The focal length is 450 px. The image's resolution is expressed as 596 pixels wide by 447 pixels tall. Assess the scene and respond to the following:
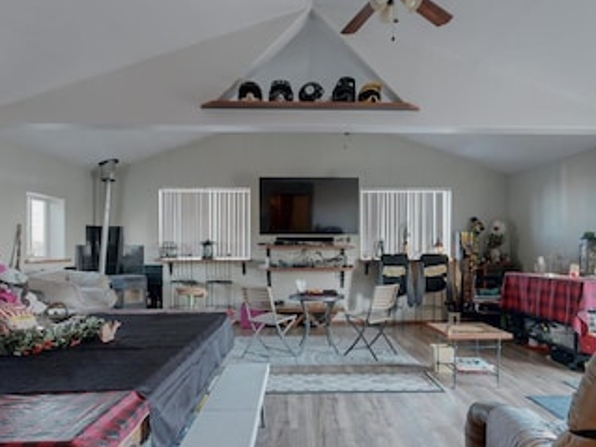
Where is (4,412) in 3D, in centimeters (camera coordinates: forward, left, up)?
(116, 76, -49)

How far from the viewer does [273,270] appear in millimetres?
7125

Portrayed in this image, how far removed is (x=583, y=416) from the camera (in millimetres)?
1184

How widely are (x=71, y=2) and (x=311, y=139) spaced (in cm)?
438

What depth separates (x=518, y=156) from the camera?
6.33 m

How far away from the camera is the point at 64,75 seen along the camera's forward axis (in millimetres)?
4168

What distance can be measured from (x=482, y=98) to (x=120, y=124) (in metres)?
3.48

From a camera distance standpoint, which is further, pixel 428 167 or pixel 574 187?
pixel 428 167

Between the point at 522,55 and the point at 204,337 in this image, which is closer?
the point at 204,337

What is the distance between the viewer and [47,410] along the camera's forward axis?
1169 mm

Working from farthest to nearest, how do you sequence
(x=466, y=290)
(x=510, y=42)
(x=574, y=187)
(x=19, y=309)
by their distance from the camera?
(x=466, y=290)
(x=574, y=187)
(x=510, y=42)
(x=19, y=309)

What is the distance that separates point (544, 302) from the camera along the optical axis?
16.4ft

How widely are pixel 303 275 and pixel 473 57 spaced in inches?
162

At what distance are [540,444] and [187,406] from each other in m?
1.28

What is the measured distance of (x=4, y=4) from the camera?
308 cm

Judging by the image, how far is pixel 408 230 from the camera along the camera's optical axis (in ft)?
23.9

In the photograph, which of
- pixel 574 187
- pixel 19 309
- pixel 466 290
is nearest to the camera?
pixel 19 309

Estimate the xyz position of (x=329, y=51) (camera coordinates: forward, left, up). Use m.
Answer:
(4.96, -0.36, 1.84)

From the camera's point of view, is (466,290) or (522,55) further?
(466,290)

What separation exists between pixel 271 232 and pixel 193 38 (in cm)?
330

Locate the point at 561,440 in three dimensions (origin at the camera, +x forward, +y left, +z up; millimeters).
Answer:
(1287, -796, -656)

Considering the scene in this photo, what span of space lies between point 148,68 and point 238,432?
3.69 metres

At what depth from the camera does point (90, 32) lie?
3705 millimetres
